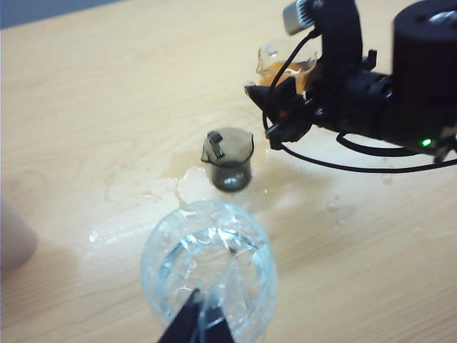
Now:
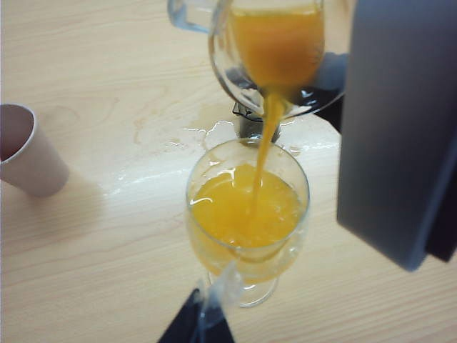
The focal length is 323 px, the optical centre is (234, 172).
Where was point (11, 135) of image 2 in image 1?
out of view
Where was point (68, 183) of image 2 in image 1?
[36, 251]
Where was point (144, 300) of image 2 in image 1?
out of view
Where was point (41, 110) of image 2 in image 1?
[7, 176]
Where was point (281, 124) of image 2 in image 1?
[253, 165]
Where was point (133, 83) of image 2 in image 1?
[101, 139]
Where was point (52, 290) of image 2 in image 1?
out of view
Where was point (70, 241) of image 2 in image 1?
[41, 315]
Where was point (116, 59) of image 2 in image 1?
[82, 116]
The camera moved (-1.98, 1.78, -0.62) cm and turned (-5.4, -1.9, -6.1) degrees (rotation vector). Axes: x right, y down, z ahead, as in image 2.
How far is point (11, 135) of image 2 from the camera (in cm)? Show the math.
Same point in image 1: out of view, so can't triangulate
Depth by eye ≈ 35.9 cm
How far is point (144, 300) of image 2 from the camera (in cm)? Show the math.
Same point in image 1: out of view, so can't triangulate
Depth by eye ≈ 32.9 cm
